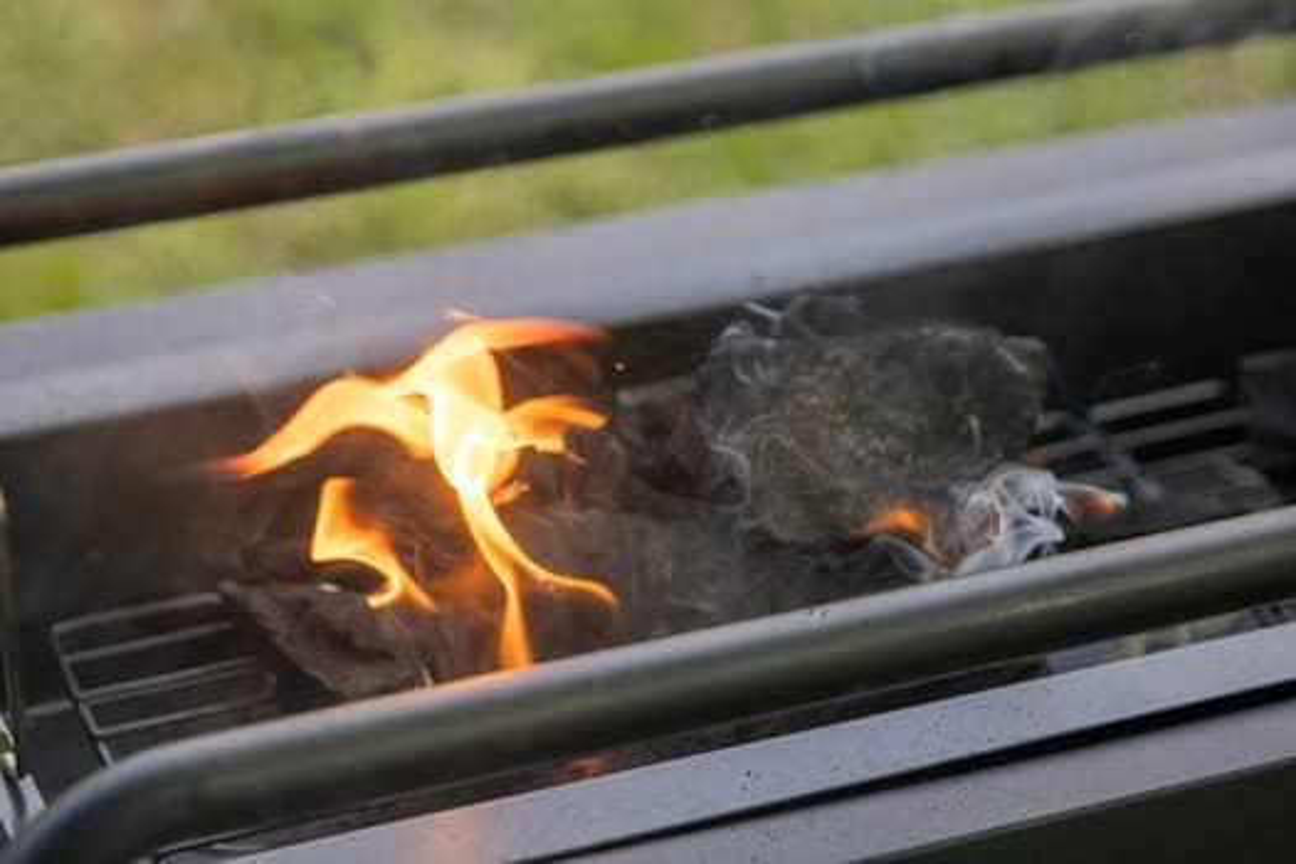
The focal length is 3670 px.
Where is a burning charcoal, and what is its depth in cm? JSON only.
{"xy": [855, 415], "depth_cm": 100.8}
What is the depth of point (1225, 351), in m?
1.14
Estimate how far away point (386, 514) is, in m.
0.98
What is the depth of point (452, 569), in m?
0.97
